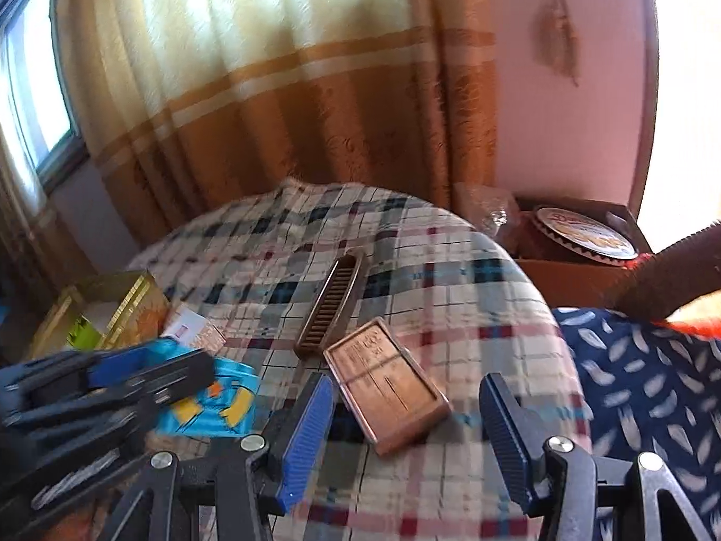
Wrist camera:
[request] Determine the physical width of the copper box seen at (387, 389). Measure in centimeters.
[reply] 4.1
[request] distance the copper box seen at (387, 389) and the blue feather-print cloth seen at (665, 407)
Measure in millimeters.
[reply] 218
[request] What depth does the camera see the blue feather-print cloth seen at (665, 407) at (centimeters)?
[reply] 18.2
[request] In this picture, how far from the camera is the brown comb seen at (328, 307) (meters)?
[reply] 0.215
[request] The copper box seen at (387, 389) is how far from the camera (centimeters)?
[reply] 15.6
